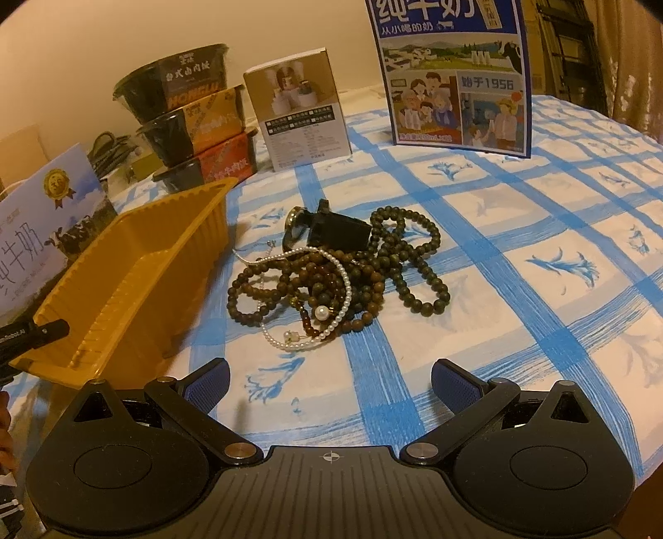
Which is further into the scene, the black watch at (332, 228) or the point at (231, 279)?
The point at (231, 279).
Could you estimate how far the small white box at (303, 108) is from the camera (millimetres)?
415 millimetres.
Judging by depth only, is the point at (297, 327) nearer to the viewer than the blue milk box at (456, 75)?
Yes.
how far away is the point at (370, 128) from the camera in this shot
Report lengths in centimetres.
56.9 centimetres.
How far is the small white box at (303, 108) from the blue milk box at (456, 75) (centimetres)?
23.4 centimetres.
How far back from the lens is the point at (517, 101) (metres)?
0.307 metres.
